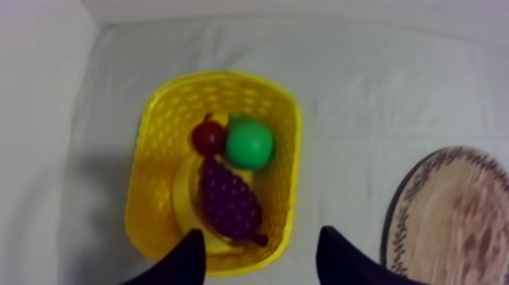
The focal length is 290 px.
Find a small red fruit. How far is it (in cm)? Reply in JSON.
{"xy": [207, 138], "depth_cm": 39.5}
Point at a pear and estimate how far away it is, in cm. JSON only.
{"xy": [250, 145], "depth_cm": 38.0}
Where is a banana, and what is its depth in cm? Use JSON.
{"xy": [185, 193], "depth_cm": 39.9}
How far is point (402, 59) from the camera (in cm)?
48.3
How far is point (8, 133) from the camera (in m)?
0.292
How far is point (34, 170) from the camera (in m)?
0.348
